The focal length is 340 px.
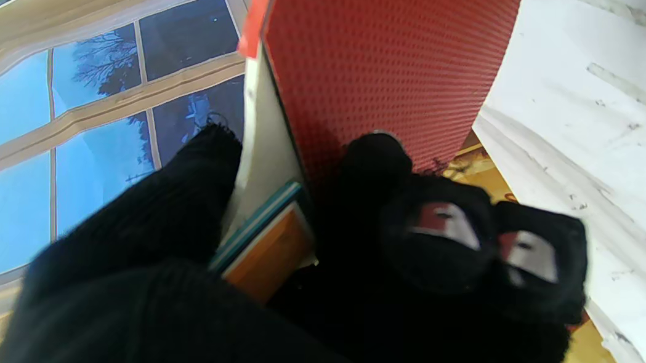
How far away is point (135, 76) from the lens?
0.670m

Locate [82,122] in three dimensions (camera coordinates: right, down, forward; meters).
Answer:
(-0.478, -0.117, 0.633)

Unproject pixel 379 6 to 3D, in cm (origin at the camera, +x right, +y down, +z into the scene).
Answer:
(1.5, -4.9, 9.4)

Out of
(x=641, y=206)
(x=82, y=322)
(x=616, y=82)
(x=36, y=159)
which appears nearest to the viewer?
(x=82, y=322)

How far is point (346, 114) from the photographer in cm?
9.8

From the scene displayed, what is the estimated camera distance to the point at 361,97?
10.1cm

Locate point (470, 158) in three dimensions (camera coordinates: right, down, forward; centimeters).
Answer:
(22.5, -3.6, 53.0)

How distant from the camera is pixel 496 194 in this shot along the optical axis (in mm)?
509

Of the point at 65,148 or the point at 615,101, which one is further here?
the point at 65,148

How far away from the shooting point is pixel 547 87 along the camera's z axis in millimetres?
313

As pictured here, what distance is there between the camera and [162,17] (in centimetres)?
74.2

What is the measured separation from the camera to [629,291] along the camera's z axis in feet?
1.050

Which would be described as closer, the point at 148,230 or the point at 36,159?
the point at 148,230

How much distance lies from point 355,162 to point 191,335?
0.061 meters

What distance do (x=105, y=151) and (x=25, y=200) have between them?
0.533ft

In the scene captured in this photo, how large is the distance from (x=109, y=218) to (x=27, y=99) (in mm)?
880

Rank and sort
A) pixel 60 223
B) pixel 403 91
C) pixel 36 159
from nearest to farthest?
1. pixel 403 91
2. pixel 60 223
3. pixel 36 159

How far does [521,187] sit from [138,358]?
1.488 ft

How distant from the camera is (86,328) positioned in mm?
46

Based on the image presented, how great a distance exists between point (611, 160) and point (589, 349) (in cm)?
28.5

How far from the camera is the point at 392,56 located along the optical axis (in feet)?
0.349

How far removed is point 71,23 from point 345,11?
3.255 feet

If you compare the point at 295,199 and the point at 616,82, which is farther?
the point at 616,82
